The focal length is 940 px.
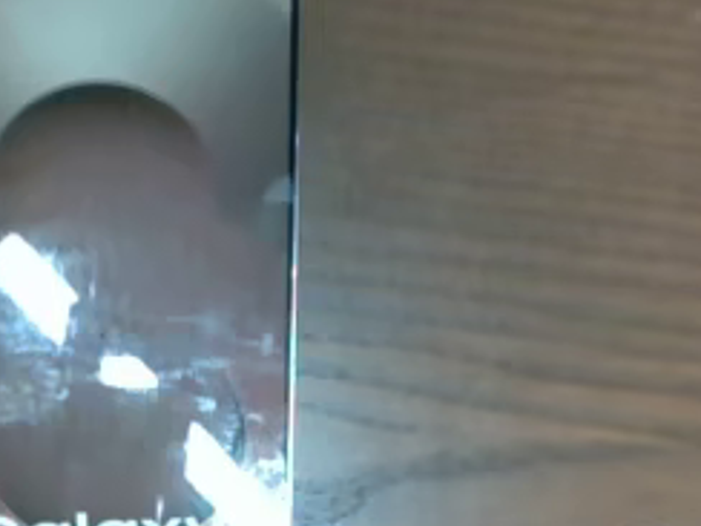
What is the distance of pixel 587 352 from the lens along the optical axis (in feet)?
0.753

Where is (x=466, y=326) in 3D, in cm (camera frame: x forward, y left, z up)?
(21.9, -2.5, -1.4)

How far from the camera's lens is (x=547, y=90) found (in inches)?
8.03

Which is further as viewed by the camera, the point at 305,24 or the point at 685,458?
the point at 685,458

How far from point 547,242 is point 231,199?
2.86 inches

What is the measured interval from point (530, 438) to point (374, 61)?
0.099 m

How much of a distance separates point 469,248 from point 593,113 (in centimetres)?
3.7

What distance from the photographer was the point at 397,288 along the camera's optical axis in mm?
212

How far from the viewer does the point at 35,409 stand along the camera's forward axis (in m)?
0.190

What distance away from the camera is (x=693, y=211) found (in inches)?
8.77

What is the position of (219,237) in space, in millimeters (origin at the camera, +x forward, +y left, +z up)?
(187, 27, 5)

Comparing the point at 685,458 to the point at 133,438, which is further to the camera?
the point at 685,458

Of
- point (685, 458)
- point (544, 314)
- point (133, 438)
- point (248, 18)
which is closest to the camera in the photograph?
point (248, 18)

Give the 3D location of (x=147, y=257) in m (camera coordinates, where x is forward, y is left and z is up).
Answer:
(0.185, 0.041, 0.001)

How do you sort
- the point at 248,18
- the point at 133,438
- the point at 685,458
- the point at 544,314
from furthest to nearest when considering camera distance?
the point at 685,458, the point at 544,314, the point at 133,438, the point at 248,18

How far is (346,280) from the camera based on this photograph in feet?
0.682

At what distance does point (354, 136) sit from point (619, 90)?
0.056 m

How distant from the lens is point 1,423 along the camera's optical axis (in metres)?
0.190

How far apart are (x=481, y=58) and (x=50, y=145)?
0.290ft

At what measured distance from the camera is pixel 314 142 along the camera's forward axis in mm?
195

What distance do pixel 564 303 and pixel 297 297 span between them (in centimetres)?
6.1

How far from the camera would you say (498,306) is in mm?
219

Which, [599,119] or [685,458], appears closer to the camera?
[599,119]
